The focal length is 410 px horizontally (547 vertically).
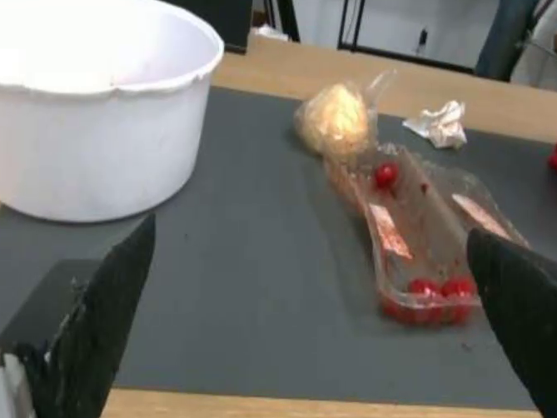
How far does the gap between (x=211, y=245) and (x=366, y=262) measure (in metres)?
0.131

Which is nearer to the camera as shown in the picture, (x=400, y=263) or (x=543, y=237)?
(x=400, y=263)

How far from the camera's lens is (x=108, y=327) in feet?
0.318

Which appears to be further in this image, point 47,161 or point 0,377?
point 47,161

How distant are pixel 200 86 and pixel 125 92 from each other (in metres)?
0.072

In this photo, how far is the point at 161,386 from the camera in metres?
0.233

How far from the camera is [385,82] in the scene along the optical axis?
0.713 meters

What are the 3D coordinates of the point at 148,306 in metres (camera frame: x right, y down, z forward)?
(-0.088, 0.050, 0.272)

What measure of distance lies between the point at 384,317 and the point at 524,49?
7.706 feet

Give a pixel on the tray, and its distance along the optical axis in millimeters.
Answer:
[420, 242], 368 millimeters

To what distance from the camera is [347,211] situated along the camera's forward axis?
39.5 cm

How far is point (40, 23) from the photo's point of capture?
40.2 centimetres

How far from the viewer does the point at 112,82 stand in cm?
44.1

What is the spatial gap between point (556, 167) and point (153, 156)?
0.546 m

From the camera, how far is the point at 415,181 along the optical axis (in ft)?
1.336

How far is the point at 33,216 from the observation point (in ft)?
1.026

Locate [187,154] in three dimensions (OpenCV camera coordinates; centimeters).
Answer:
(-7.8, -3.5, 35.3)

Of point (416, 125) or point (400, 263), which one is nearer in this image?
point (400, 263)
